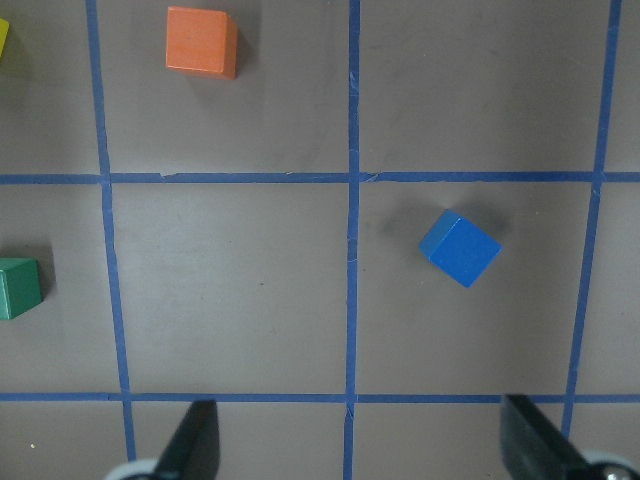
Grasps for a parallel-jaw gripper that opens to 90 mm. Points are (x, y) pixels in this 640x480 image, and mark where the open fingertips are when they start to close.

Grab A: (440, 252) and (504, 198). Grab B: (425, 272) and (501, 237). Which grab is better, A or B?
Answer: B

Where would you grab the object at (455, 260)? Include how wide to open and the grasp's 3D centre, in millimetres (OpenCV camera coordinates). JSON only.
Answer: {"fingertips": [[421, 217], [497, 264]], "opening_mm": 88, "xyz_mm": [133, 1, 448]}

